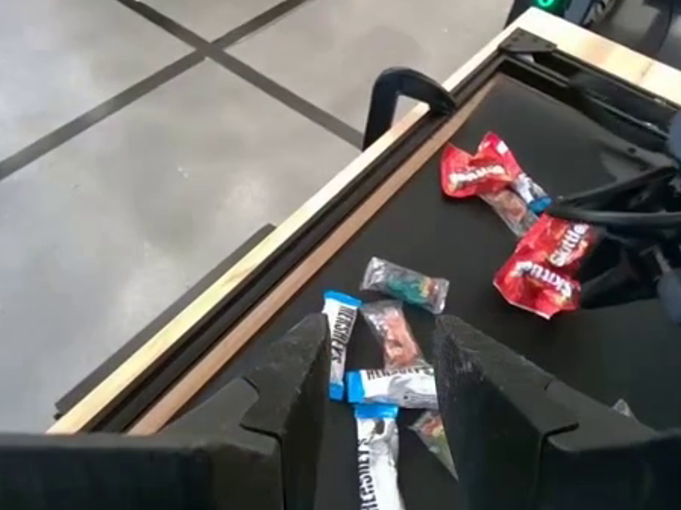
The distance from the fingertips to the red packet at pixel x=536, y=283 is 0.372 m.
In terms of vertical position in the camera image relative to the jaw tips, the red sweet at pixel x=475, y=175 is further up.
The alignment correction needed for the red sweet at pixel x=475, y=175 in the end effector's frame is 0.129 m to the right and 0.042 m down.
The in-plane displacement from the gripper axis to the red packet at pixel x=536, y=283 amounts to 0.165 m to the right and 0.120 m down.
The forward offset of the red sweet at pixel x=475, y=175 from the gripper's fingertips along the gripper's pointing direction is 0.415 m.
